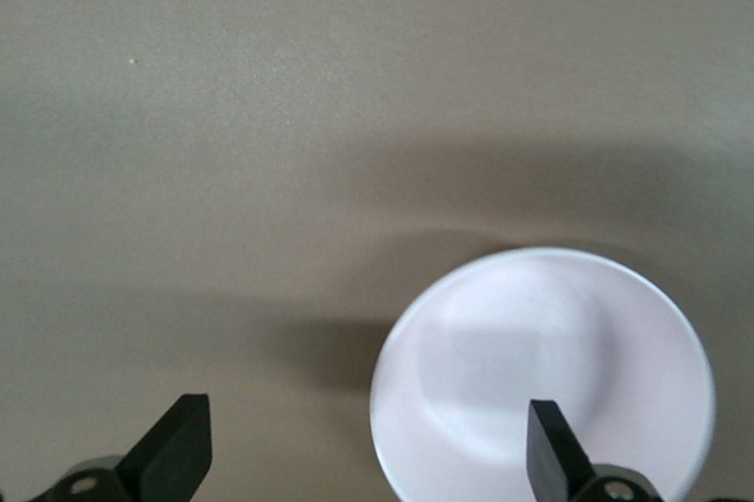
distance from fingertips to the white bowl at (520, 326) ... 89 mm.
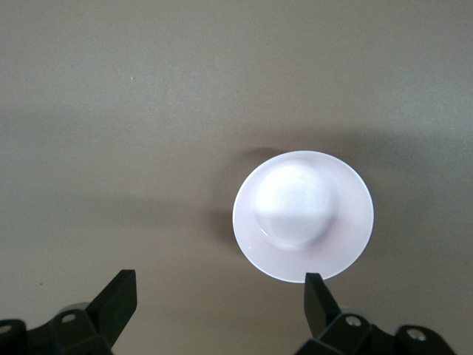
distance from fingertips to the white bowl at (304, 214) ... 149 mm.
